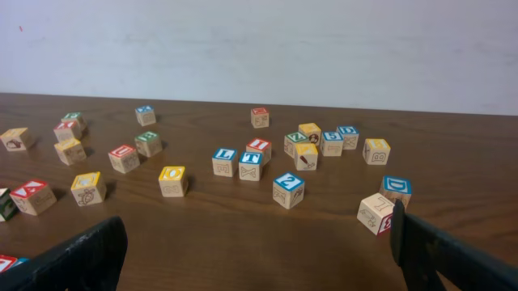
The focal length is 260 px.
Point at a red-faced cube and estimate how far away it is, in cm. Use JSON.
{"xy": [257, 145], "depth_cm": 40.9}
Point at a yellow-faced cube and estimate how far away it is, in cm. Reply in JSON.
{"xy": [89, 186], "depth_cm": 33.2}
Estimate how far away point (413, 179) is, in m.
0.378
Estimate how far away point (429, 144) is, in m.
0.459
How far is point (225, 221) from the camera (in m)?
0.319
